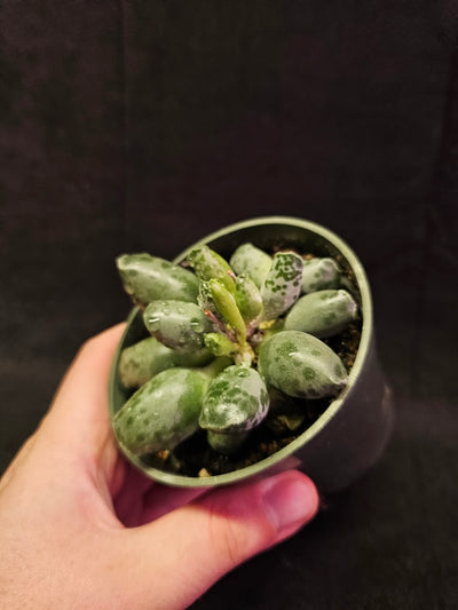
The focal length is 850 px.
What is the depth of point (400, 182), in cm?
34.2
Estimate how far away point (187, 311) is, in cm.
22.3
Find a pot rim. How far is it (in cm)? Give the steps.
Pixel: (331, 406)
Edges: (180, 486), (345, 242)
Apparent size = √((345 - 180)² + (486 - 242)²) = 295 px
Real size ≈ 7.9 cm
Distance from the camera = focal length · real size / apparent size = 850 · 7.9 / 295 = 22.8 cm
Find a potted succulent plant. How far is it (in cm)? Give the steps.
Pixel: (250, 358)
Edges: (110, 388), (371, 333)
Apparent size = √((371 - 110)² + (388 - 333)²) = 267 px
Real size ≈ 7.2 cm
Distance from the camera = focal length · real size / apparent size = 850 · 7.2 / 267 = 22.9 cm
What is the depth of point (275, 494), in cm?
25.2
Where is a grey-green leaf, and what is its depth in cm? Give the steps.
Pixel: (162, 411)
Edges: (124, 445), (205, 375)
Apparent size = √((205 - 124)² + (445 - 375)²) = 107 px
Real size ≈ 2.8 cm
Distance from the camera = focal length · real size / apparent size = 850 · 2.8 / 107 = 22.2 cm
